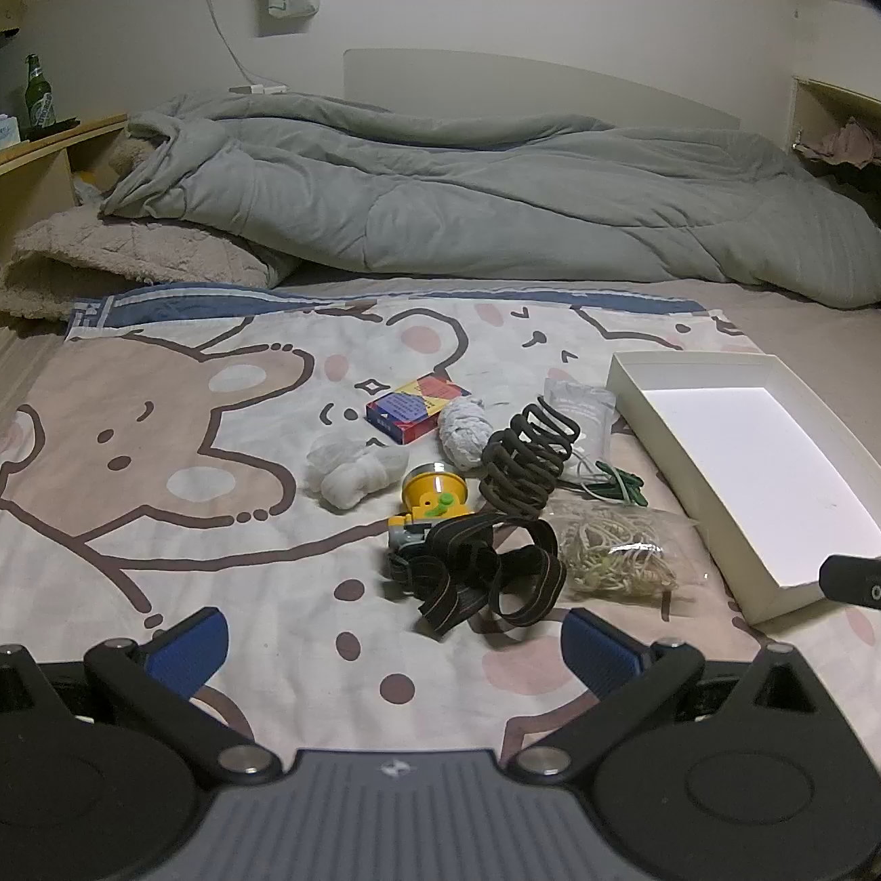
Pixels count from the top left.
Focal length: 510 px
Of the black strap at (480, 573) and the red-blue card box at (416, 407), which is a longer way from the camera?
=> The red-blue card box
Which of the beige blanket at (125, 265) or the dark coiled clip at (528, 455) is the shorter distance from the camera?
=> The dark coiled clip
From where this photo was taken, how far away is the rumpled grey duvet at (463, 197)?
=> 75 centimetres
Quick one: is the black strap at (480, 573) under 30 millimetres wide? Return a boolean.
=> False
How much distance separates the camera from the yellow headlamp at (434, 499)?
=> 36 centimetres
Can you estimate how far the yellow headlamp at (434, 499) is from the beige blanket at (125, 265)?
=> 57 centimetres
